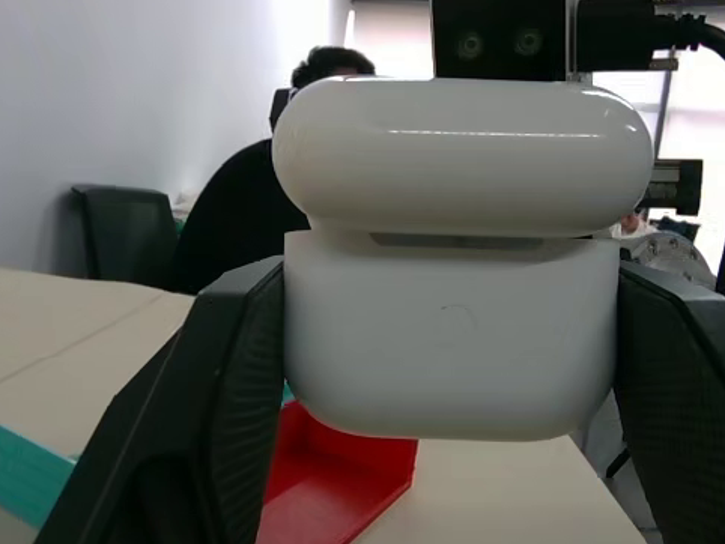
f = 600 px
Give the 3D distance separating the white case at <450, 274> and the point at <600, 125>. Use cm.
roughly 2.9 centimetres
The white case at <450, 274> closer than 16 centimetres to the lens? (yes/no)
Yes.
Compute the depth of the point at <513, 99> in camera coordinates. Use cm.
I'd say 7.8 centimetres.
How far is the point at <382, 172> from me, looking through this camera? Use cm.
7.7 centimetres, roughly.
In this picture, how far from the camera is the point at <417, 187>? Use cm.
I'd estimate 7.7 centimetres.
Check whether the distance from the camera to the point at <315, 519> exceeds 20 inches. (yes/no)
No.
